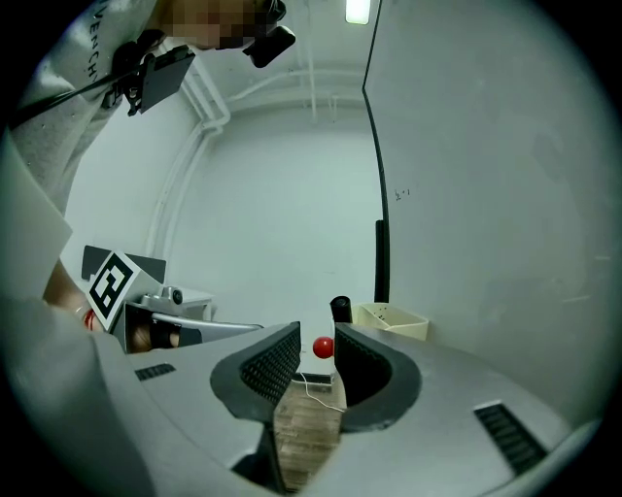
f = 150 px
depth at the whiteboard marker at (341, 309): 132 millimetres
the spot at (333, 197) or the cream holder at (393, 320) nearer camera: The cream holder at (393, 320)
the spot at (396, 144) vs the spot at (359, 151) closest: The spot at (396, 144)
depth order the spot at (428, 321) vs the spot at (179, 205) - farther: The spot at (179, 205)
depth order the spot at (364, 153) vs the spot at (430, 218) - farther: The spot at (364, 153)
